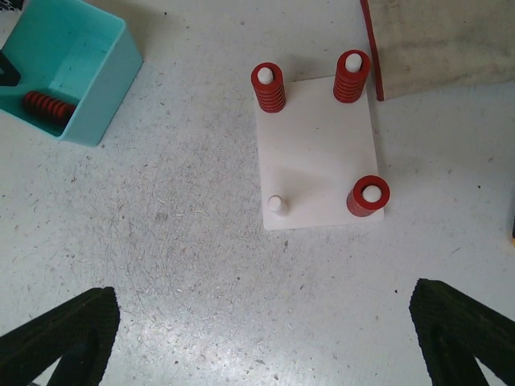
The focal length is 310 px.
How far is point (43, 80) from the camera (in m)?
0.393
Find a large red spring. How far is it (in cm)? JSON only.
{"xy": [349, 84], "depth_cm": 29.0}
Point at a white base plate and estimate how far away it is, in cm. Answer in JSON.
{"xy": [315, 145], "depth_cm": 32.8}
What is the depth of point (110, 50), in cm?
33.2
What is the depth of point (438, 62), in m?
0.317
